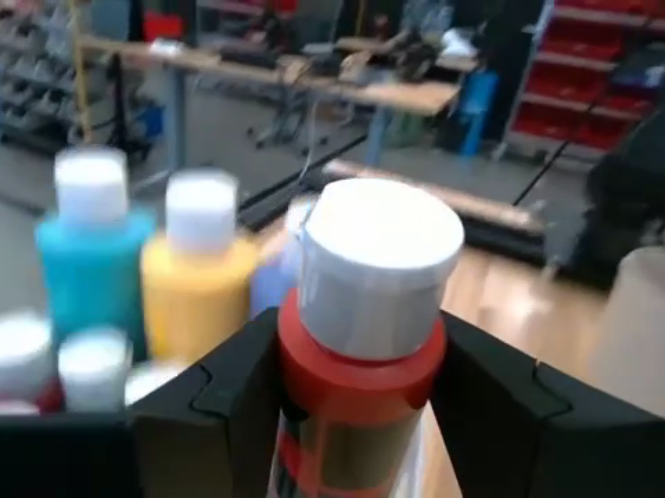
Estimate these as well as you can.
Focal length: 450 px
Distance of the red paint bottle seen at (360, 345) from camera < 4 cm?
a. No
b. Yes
a
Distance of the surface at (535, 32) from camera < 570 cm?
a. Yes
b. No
a
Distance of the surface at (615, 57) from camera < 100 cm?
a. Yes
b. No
b
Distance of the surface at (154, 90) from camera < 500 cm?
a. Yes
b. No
a
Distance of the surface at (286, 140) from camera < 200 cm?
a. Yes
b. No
b
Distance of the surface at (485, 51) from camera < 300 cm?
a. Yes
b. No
b
